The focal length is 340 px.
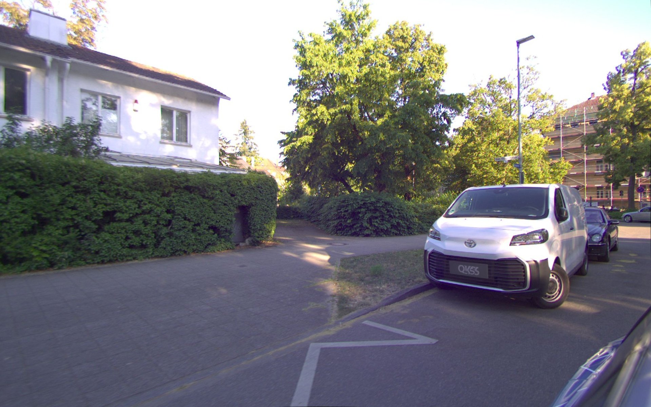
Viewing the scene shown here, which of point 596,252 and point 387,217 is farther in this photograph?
point 387,217

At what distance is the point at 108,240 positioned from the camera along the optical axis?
7923 millimetres

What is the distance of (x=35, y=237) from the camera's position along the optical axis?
7.01 metres

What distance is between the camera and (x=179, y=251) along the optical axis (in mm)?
9101

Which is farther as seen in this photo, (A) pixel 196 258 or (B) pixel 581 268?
(A) pixel 196 258

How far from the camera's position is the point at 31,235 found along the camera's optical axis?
7.07m

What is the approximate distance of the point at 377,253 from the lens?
9631 mm

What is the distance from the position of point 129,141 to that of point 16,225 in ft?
23.6

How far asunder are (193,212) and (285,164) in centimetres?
1855

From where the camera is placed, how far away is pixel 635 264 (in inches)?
323

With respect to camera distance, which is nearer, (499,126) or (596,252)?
(596,252)

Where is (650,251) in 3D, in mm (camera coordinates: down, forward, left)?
(1522, 10309, -10094)

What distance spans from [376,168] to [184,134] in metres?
10.9

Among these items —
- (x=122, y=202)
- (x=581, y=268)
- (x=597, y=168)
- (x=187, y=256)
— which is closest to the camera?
(x=581, y=268)

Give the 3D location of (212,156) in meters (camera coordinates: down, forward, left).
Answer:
(-1.96, 15.83, 5.10)

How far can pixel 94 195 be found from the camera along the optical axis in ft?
25.4

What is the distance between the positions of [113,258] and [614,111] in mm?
49397

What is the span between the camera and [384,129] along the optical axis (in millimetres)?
15486

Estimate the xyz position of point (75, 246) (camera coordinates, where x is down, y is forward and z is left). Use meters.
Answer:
(1.01, 7.54, 5.51)

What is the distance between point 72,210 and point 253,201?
4.70 meters

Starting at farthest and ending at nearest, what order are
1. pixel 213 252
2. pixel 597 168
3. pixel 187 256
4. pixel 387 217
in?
pixel 597 168 > pixel 387 217 > pixel 213 252 > pixel 187 256

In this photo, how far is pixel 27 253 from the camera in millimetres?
6900

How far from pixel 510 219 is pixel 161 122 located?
1417cm
